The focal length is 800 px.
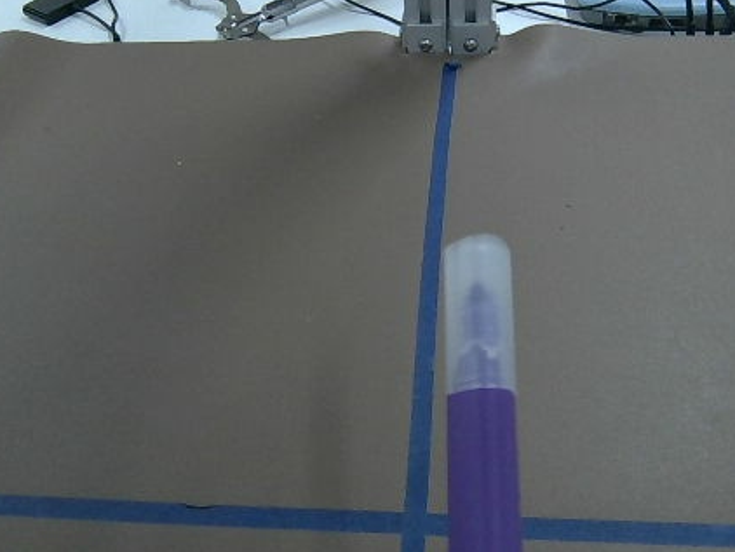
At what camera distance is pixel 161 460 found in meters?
0.375

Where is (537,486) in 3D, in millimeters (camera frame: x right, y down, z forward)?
(74, 92, 344)

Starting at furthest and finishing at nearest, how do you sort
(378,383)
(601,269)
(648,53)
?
1. (648,53)
2. (601,269)
3. (378,383)

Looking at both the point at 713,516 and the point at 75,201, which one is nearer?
the point at 713,516

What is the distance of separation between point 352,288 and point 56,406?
0.159 meters

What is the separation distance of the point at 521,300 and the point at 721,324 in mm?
101

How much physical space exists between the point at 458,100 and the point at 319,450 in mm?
286

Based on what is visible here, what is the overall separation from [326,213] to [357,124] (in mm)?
90

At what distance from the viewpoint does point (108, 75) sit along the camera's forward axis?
0.620 m

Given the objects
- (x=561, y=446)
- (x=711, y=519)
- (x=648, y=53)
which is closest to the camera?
(x=711, y=519)

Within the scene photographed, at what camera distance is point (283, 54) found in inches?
24.29

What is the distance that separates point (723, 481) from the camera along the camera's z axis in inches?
13.19

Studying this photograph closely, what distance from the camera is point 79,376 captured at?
1.365ft

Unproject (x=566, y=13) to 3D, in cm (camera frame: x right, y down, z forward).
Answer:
(20.4, -26.9, 81.3)

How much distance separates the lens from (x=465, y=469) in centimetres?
16.5

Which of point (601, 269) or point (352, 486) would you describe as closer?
point (352, 486)

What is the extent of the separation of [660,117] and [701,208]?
0.091m

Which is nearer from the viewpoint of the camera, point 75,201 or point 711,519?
point 711,519

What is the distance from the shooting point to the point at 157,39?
86.8 centimetres

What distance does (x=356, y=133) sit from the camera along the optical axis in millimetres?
539

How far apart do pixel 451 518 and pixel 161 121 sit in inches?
18.27

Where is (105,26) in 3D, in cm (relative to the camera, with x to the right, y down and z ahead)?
(-28.2, -26.9, 89.6)

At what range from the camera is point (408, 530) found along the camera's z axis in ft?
1.105
